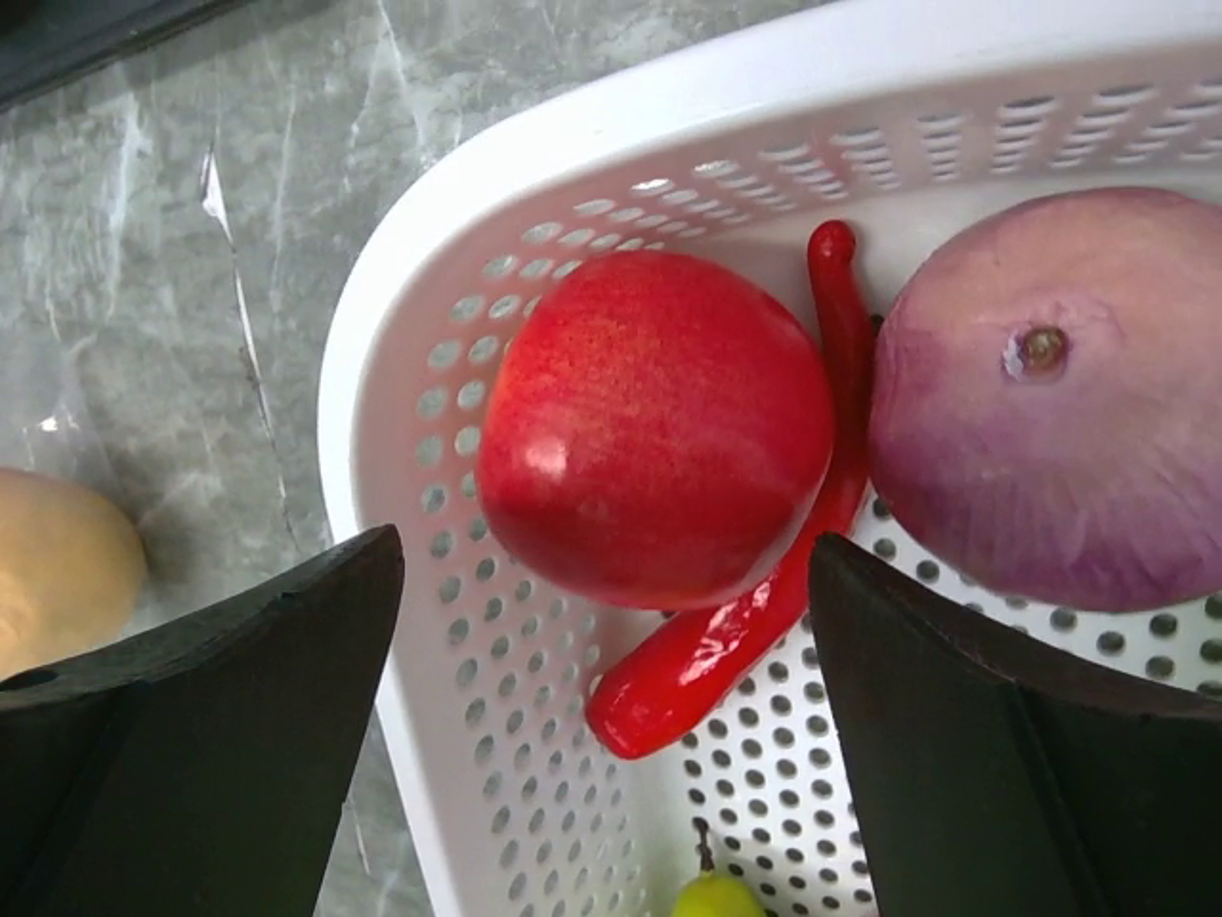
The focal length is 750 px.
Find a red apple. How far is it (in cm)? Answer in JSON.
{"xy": [655, 444], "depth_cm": 13.4}
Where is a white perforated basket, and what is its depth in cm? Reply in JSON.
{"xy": [905, 119], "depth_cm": 10.7}
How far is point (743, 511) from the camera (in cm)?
13.8
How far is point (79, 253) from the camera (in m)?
0.288
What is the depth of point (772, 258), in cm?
18.7
